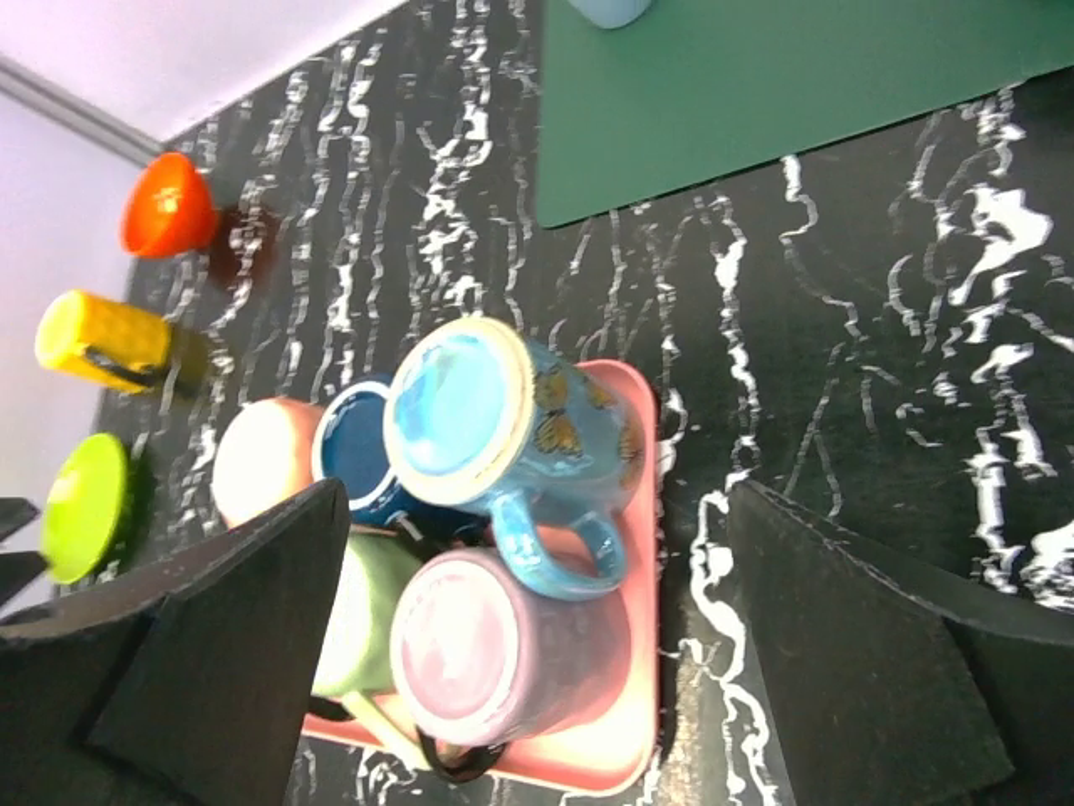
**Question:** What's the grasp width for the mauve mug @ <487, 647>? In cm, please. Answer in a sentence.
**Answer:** A grasp on the mauve mug @ <487, 647> requires a jaw opening of about 6.8 centimetres.

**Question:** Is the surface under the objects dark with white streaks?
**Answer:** Yes, the surface is dark with white streaks running across it.

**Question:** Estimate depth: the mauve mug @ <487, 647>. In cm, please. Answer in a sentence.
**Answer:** Measured from the camera, the mauve mug @ <487, 647> is 27.3 centimetres away.

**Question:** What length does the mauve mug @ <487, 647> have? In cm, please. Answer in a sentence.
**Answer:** The maximum extent of the mauve mug @ <487, 647> is roughly 11.4 centimetres.

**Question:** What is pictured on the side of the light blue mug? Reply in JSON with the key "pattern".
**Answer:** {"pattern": "butterflies"}

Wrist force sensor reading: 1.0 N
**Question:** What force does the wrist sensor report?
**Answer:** 1.0 N

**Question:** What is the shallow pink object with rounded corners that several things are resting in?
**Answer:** A pink tray

